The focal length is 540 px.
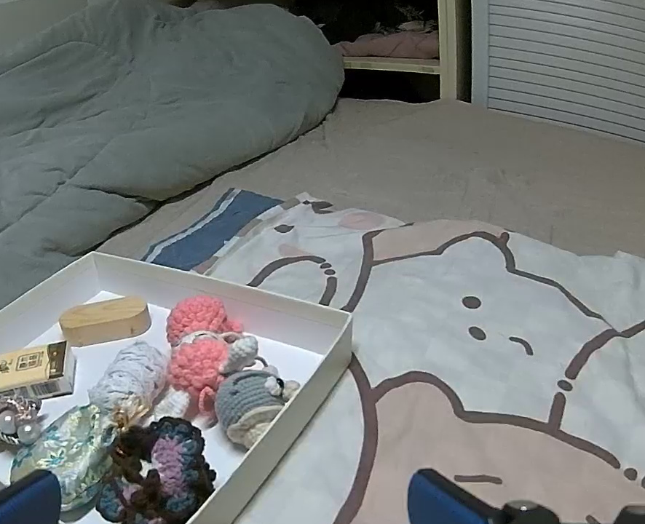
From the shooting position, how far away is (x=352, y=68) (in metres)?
1.260

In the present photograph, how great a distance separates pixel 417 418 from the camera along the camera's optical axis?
40.0 centimetres

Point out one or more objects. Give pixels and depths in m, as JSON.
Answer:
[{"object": "grey crochet mouse", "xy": [250, 407], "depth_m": 0.358}, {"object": "wooden case", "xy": [104, 321], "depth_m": 0.486}, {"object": "pink crochet doll", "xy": [202, 345], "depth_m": 0.393}, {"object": "small card box", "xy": [35, 378], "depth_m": 0.409}, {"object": "dark crochet butterfly", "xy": [159, 483], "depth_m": 0.280}, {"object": "white shallow box", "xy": [293, 410], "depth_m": 0.365}]

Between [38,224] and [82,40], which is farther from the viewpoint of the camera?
[82,40]

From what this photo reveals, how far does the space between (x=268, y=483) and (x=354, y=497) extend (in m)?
0.061

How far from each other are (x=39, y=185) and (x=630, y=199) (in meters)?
0.862

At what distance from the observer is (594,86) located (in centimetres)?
102.4

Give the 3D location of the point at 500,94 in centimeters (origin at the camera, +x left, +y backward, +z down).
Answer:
(-40.7, -114.3, -38.4)

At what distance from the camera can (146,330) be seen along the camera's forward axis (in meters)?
0.511

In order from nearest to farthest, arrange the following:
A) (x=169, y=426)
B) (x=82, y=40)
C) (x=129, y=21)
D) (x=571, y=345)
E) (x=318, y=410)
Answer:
(x=169, y=426) < (x=318, y=410) < (x=571, y=345) < (x=82, y=40) < (x=129, y=21)

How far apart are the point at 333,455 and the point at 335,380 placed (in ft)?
0.235

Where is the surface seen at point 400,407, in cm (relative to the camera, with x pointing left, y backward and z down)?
(-6.3, -41.1, 11.1)

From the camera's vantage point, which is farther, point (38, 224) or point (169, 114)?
point (169, 114)

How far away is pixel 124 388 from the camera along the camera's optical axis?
0.381 meters

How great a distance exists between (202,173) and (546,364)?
60.5 cm

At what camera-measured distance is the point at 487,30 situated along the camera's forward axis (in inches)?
42.92

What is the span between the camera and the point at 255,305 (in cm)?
48.9

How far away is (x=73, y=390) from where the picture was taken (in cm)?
42.8
